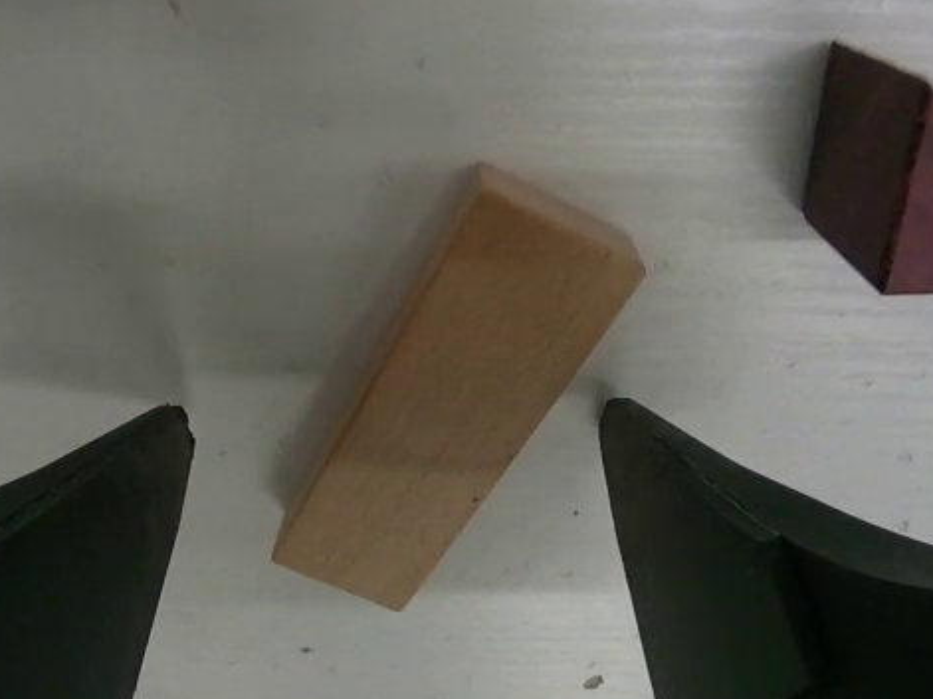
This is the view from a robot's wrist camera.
The small dark reddish-brown wedge block @ x=914, y=202 within 6 cm of the fingers' ends?
A) Yes
B) No
Answer: B) No
How far is the light tan wooden block @ x=458, y=391 from the end of the gripper fingers?
A) 1.9 cm
B) 3.0 cm
Answer: A) 1.9 cm
